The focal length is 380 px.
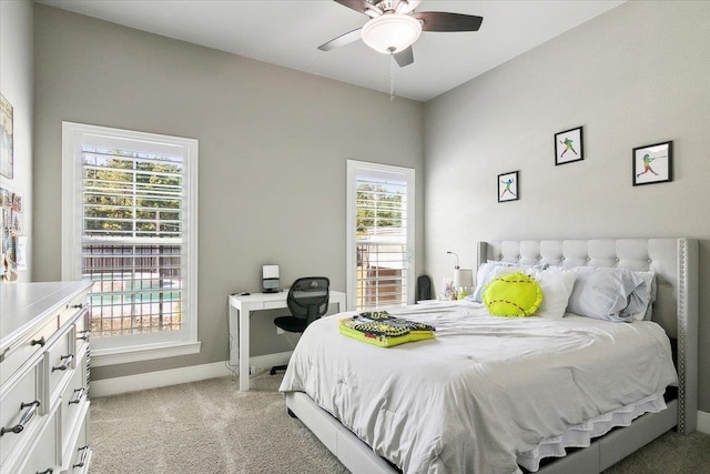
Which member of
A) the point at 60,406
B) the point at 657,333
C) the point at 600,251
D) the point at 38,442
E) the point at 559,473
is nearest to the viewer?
the point at 38,442

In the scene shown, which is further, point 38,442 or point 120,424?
point 120,424

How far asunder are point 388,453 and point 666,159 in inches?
106

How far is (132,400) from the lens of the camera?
3037 millimetres

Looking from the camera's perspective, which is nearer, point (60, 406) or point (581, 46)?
point (60, 406)

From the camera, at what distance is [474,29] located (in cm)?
241

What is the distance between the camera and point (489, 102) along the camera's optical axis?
13.2ft

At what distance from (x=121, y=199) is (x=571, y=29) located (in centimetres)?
404

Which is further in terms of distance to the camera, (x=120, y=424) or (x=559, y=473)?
(x=120, y=424)

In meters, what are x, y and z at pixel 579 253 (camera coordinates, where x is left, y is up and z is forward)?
(-1.81, -0.13, 3.10)

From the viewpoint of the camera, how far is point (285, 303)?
137 inches

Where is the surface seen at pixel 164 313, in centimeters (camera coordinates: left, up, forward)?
(166, -67, 334)

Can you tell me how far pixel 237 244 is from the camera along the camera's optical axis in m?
3.68

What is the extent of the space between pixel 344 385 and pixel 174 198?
231cm

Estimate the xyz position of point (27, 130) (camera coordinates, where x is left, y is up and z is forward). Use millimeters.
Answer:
(2314, 752, 2711)

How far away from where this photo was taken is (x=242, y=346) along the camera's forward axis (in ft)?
10.5

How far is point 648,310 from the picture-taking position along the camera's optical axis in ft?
8.54

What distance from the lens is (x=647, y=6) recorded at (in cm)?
277

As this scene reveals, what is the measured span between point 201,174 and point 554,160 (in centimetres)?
318

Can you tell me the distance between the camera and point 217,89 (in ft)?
11.8

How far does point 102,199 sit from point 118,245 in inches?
15.5

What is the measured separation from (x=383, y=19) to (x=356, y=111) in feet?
7.30

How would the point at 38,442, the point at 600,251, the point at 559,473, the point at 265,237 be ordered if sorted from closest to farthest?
the point at 38,442 < the point at 559,473 < the point at 600,251 < the point at 265,237
